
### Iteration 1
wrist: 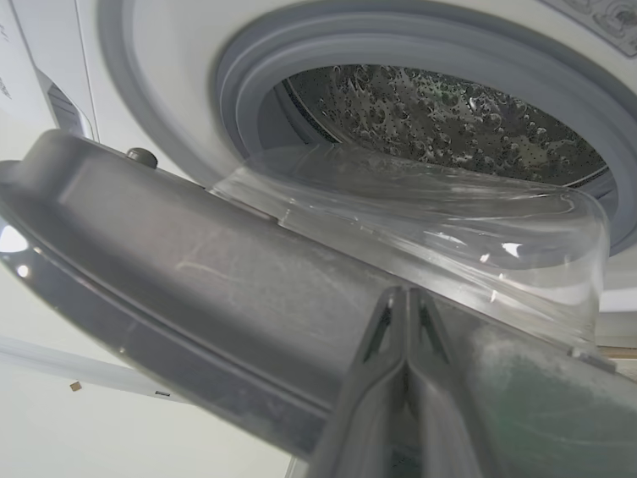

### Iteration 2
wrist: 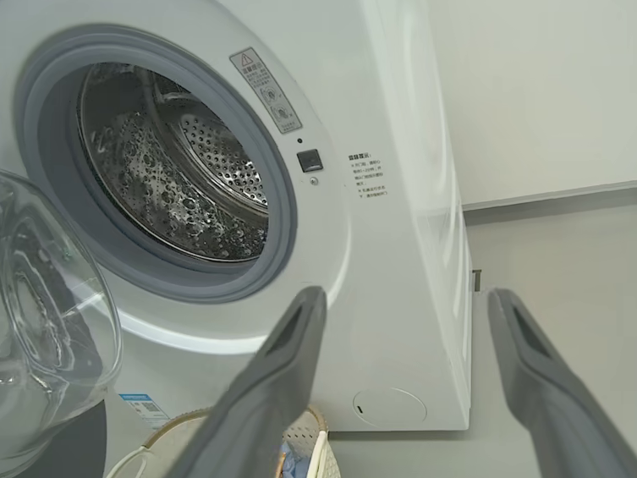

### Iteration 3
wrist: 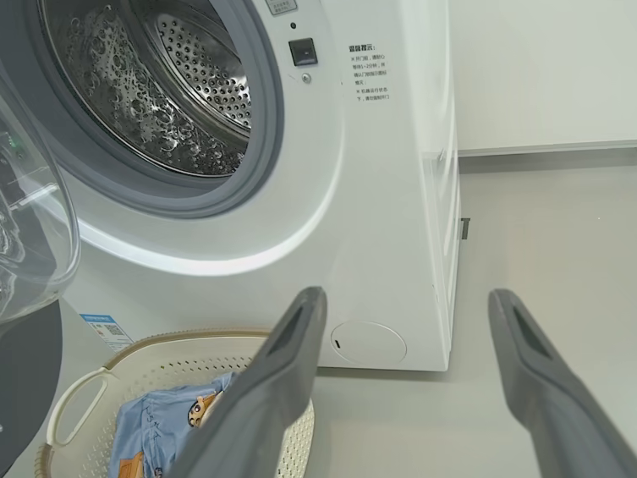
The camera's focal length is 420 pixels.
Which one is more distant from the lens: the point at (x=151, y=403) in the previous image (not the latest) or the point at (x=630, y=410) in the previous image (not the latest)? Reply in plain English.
It's the point at (x=151, y=403) in the previous image (not the latest).
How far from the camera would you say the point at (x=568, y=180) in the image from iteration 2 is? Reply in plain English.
That's 92.8 cm.
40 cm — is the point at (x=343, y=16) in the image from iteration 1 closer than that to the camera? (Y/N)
Y
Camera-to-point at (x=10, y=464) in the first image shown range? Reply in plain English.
It's 88.8 cm away.
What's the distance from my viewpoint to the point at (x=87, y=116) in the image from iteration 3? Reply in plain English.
Approximately 56.9 cm.
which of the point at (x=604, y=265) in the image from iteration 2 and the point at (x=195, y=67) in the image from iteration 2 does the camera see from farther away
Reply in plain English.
The point at (x=604, y=265) in the image from iteration 2.
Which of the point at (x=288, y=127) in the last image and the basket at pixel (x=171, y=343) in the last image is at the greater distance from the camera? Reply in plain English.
The basket at pixel (x=171, y=343) in the last image, it's more distant.
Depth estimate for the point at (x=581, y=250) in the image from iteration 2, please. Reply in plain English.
86.3 cm, roughly.
